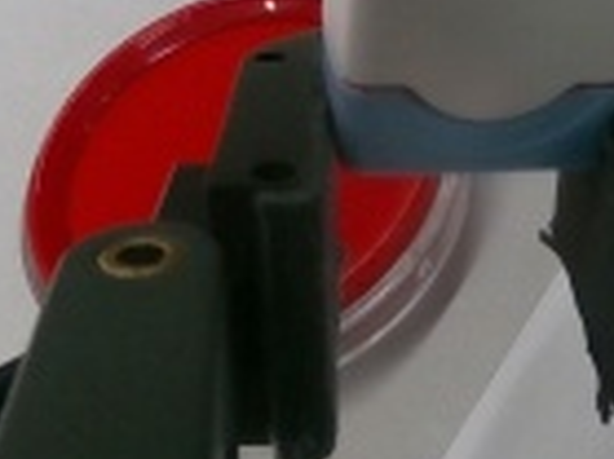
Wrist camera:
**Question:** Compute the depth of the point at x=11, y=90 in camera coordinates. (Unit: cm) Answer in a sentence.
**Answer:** Seen from the camera, the point at x=11, y=90 lies at a depth of 21.5 cm.

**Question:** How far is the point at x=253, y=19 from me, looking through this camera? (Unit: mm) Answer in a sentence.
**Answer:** The z-distance from the camera to the point at x=253, y=19 is 183 mm.

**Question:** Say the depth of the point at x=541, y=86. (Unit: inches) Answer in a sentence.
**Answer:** From the lens, the point at x=541, y=86 is about 3.7 in away.

